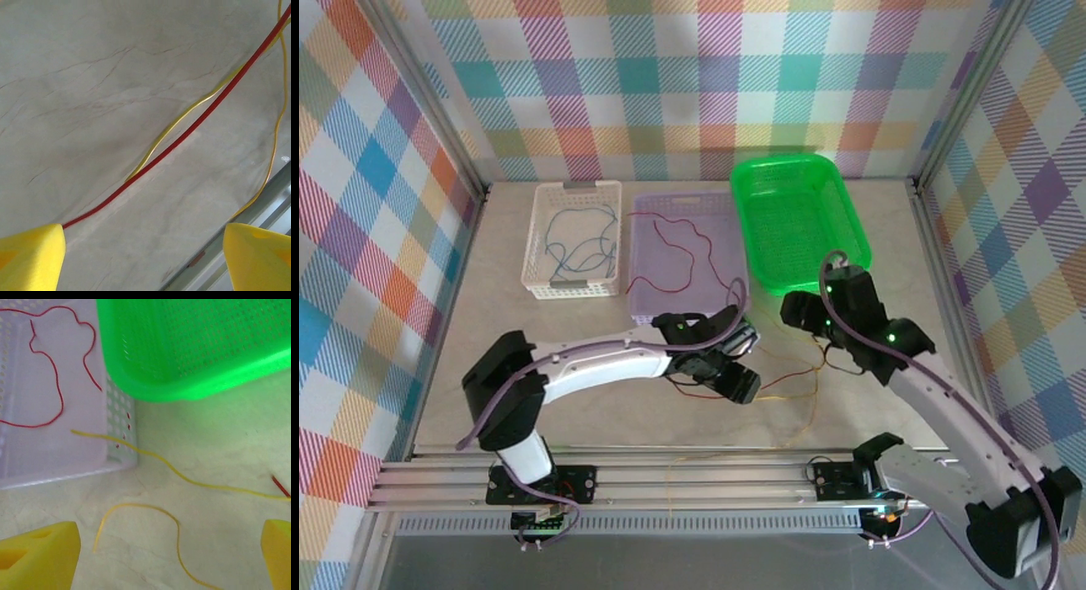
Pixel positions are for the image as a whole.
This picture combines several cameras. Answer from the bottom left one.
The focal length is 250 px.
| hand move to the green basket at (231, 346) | 75 millimetres to the right, 45 millimetres up, 240 millimetres forward. |
